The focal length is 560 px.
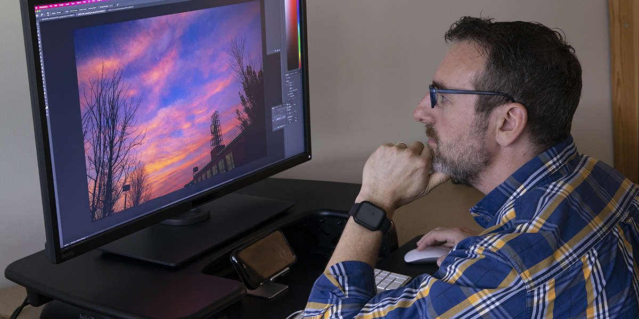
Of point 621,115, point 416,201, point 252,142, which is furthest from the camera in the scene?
point 621,115

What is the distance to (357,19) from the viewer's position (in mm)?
1722

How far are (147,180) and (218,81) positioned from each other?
0.25 m

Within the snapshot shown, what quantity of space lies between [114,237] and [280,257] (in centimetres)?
32

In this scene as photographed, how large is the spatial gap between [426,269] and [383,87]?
812 mm

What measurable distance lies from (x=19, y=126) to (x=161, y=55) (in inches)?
15.2

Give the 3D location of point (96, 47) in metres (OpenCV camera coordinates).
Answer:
(-0.36, -0.18, 0.90)

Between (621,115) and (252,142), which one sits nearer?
(252,142)

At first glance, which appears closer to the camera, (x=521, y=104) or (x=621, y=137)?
(x=521, y=104)

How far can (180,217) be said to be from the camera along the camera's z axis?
118 cm

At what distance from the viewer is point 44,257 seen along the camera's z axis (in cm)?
104

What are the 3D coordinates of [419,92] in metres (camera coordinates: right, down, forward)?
(0.34, -0.23, 1.93)

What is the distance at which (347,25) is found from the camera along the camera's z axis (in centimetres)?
171

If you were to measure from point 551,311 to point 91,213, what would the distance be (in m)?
0.72

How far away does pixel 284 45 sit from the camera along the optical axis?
1.29 meters

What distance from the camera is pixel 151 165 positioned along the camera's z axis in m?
1.02

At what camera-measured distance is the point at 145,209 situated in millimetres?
1026

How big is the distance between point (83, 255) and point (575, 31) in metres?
2.21

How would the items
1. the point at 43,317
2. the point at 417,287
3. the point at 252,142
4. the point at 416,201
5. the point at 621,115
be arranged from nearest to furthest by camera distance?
the point at 417,287, the point at 43,317, the point at 252,142, the point at 416,201, the point at 621,115

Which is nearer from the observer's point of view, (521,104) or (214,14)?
(521,104)

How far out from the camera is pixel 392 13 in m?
1.79

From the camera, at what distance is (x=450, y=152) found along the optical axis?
1020 mm

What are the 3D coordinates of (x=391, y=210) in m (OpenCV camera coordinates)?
(0.13, 0.09, 1.03)
